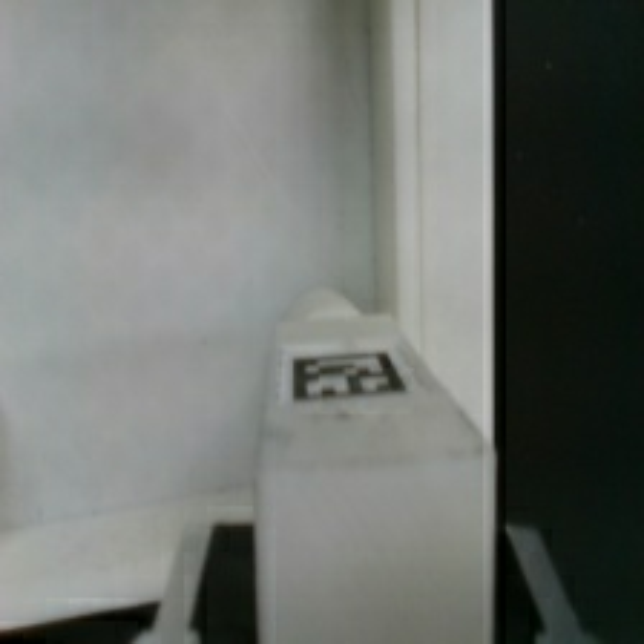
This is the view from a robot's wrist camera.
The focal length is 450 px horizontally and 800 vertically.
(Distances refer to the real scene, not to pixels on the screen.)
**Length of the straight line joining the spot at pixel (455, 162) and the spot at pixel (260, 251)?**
65 millimeters

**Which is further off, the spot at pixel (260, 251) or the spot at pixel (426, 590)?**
The spot at pixel (260, 251)

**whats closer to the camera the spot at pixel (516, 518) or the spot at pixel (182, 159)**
The spot at pixel (182, 159)

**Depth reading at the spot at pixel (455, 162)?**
126 millimeters

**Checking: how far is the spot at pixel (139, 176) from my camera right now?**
144 millimeters

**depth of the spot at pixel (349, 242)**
155 millimeters

